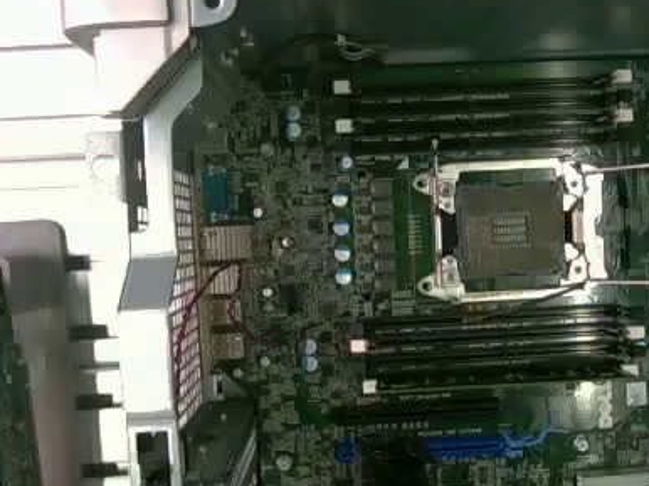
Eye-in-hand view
**Question:** Report the depth value at the point at x=288, y=91.
1. 9.5 centimeters 2. 35.7 centimeters 3. 22.9 centimeters 4. 14.7 centimeters
**Answer:** 2. 35.7 centimeters

**Question:** Estimate the distance between the camera and the point at x=31, y=459.
1. 74.5 centimeters 2. 157.0 centimeters 3. 35.3 centimeters
**Answer:** 3. 35.3 centimeters

**Question:** In this image, is the point at x=340, y=194 over 20 centimeters away from the camera?
1. Yes 2. No
**Answer:** 1. Yes

**Question:** what's the real distance the point at x=288, y=91 to the point at x=340, y=194
1. 33.1 centimeters 2. 6.2 centimeters 3. 10.8 centimeters 4. 18.9 centimeters
**Answer:** 2. 6.2 centimeters

**Question:** Is the point at x=54, y=330 less than 20 centimeters out from the lens?
1. No 2. Yes
**Answer:** 1. No

**Question:** The point at x=158, y=12 or the point at x=251, y=248: which one is nearer the camera?
1. the point at x=251, y=248 2. the point at x=158, y=12
**Answer:** 2. the point at x=158, y=12

**Question:** Estimate depth: the point at x=251, y=448.
1. 17.1 centimeters 2. 33.3 centimeters
**Answer:** 2. 33.3 centimeters

